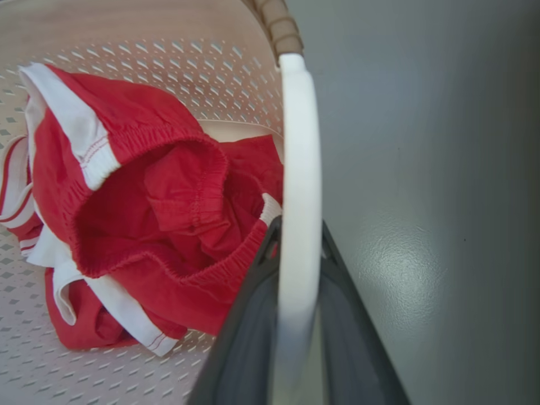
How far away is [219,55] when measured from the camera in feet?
0.530

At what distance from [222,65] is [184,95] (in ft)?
0.169

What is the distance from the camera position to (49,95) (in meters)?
0.151

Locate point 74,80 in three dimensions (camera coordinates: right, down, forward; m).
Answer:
(-0.111, -0.069, 0.158)

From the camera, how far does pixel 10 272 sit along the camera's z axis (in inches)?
9.80

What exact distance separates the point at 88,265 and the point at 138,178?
0.063 metres

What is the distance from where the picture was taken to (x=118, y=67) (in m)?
0.187

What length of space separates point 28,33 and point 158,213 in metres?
0.127

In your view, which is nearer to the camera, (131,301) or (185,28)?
(185,28)

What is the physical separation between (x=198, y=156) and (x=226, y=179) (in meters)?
0.025

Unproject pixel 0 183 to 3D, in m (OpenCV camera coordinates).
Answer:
(-0.225, -0.016, 0.234)

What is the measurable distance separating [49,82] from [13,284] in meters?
0.199

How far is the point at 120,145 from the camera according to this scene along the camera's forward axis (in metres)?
0.156

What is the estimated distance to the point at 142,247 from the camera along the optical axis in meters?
0.191

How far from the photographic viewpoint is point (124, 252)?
0.190 m

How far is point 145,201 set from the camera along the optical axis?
0.194 meters

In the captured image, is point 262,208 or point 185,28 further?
point 262,208

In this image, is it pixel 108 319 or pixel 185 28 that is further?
pixel 108 319

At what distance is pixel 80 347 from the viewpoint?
0.213 meters

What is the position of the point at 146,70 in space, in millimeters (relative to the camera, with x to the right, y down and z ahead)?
(-82, -89, 186)

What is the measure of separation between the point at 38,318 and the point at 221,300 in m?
0.175
